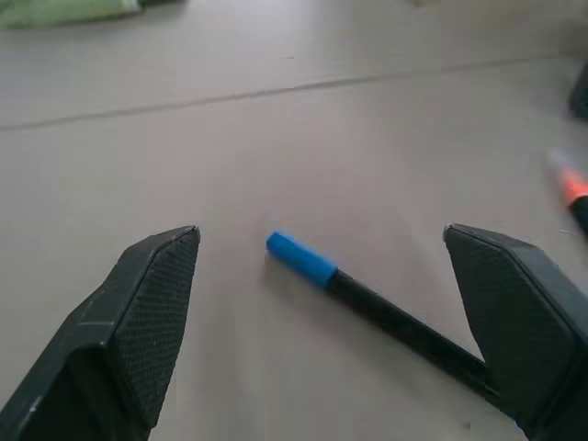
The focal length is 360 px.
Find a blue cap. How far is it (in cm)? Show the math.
Location: (301, 258)
Edges: (267, 238), (331, 278)
Span in pixels = √((331 − 267)² + (278 − 238)²) = 75 px
Actual span ≈ 3.5 cm
Depth = focal length × actual span / span in pixels = 360 × 3.5 / 75 = 16.8 cm
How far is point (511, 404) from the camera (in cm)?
7.0
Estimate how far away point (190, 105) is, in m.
0.248
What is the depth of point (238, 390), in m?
0.131
